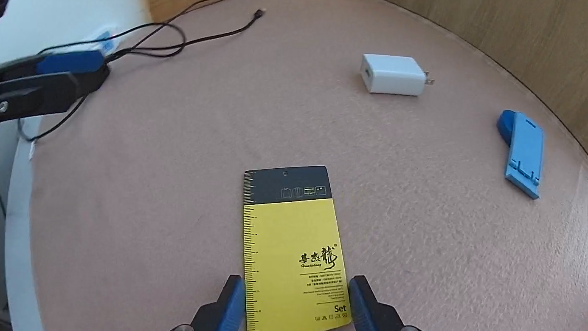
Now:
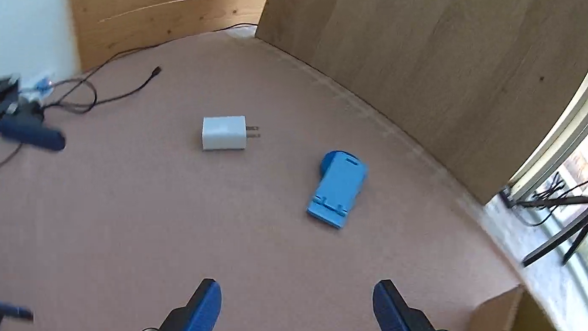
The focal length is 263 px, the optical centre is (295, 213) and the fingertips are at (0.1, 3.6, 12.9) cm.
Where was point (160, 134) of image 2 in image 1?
[293, 74]
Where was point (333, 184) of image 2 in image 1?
[522, 147]
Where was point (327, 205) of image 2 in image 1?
[522, 171]
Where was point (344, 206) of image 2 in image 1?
[536, 173]
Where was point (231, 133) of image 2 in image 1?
[406, 75]
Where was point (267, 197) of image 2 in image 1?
[463, 157]
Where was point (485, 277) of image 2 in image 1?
out of view
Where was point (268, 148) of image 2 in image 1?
[441, 98]
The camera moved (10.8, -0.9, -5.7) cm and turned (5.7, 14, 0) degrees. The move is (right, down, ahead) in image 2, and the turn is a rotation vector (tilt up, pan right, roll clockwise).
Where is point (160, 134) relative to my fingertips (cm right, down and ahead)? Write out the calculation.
Match in image 1: (293, 74)
Lens distortion: too large to triangulate
Estimated depth ≈ 27.0 cm
Right of the camera ≈ -15.9 cm
Down from the camera ≈ -9.4 cm
Offset = (right, down, depth) - fingertips = (-15.9, -9.4, 27.0) - (0.1, 3.6, 12.9) = (-16.0, -13.0, 14.1) cm
If I closed now, would that point be between the fingertips? no
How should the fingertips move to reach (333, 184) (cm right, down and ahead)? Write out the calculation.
Match in image 1: (522, 147)
Lens distortion: too large to triangulate
Estimated depth ≈ 25.4 cm
Right of the camera = (x - centre x) * depth / focal length = (333 - 295) * 25.4 / 263 = 3.7 cm
Down from the camera = (y - centre y) * depth / focal length = (184 - 213) * 25.4 / 263 = -2.8 cm
Offset = (right, down, depth) - fingertips = (3.7, -2.8, 25.4) - (0.1, 3.6, 12.9) = (3.6, -6.4, 12.5) cm
If I closed now, would that point be between the fingertips? no
